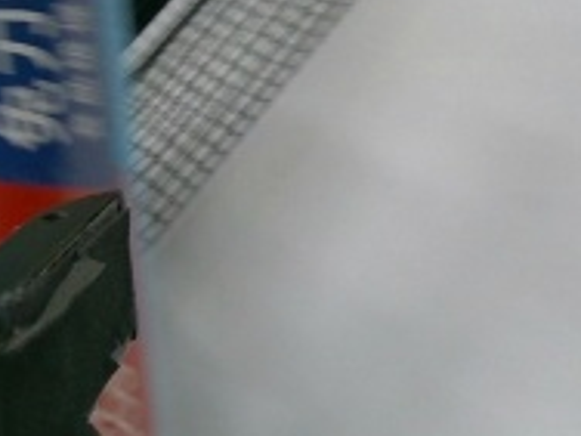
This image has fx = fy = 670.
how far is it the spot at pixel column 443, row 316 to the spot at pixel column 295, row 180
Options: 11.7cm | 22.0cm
11.7cm
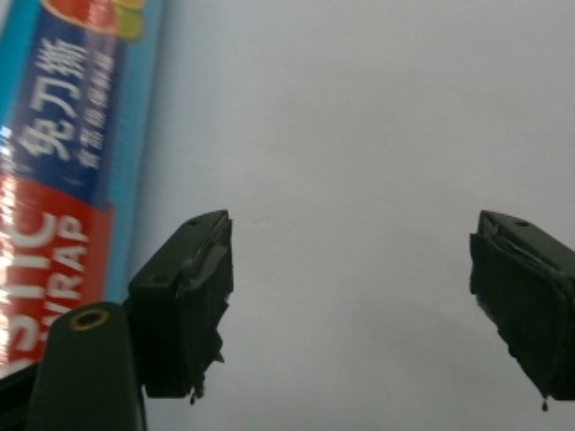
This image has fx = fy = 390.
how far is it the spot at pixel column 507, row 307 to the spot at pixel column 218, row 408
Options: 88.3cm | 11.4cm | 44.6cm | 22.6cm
11.4cm
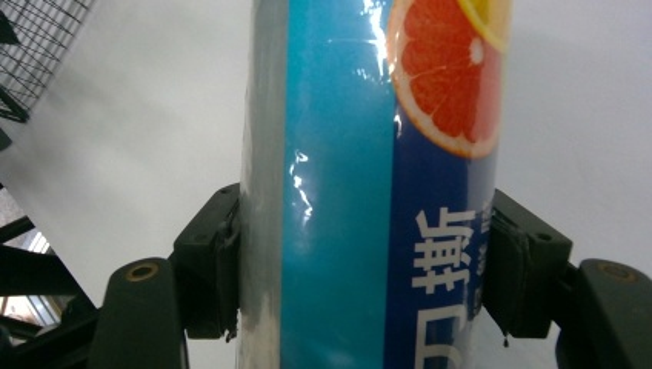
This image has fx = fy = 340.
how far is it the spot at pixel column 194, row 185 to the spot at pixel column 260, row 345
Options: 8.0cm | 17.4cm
17.4cm
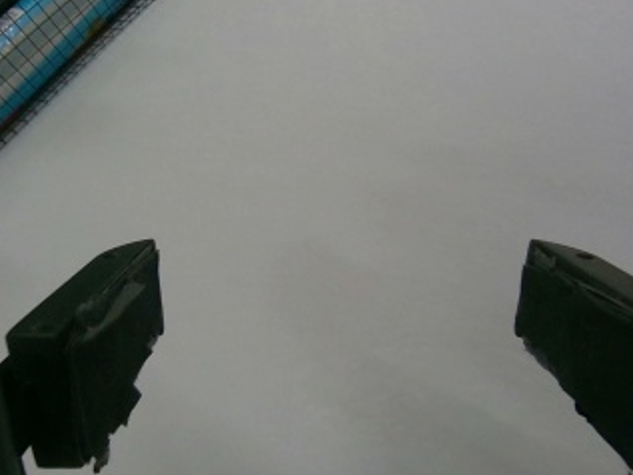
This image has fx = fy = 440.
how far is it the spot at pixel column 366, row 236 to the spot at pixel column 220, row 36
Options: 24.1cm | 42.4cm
24.1cm
